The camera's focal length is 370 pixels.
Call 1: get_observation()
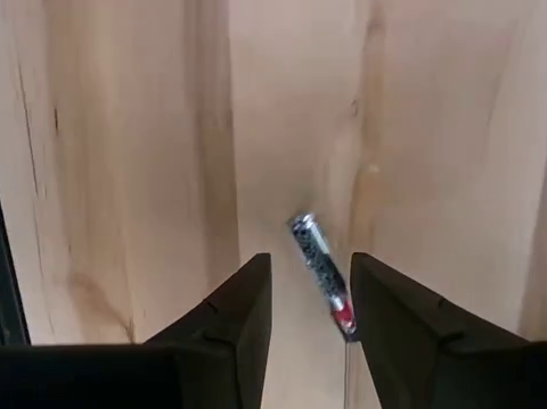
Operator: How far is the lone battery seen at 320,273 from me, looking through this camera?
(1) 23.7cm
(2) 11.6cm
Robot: 2
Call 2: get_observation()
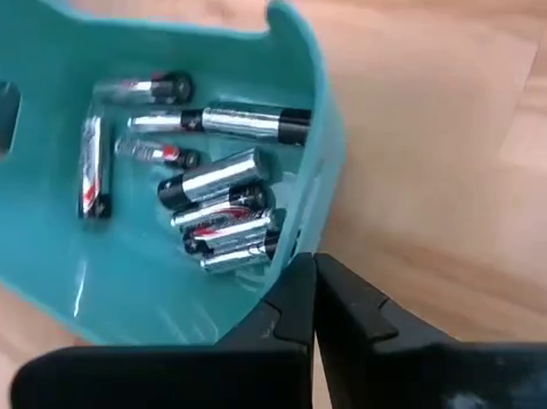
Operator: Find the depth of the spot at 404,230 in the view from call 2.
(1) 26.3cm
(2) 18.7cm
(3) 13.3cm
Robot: 3
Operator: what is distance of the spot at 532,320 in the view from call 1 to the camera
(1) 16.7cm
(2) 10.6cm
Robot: 2
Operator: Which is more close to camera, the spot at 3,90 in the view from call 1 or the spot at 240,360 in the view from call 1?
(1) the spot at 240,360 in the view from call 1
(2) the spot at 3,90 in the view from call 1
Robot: 1
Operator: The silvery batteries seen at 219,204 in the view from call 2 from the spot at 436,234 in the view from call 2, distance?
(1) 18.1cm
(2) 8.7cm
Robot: 2
